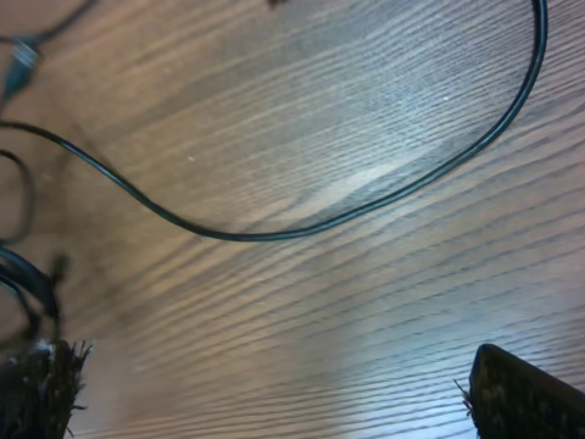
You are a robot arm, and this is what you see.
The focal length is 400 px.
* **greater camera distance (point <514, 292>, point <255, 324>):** Point <255, 324>
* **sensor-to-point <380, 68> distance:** 0.22 m
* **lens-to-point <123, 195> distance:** 0.28 m
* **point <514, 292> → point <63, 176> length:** 0.31 m
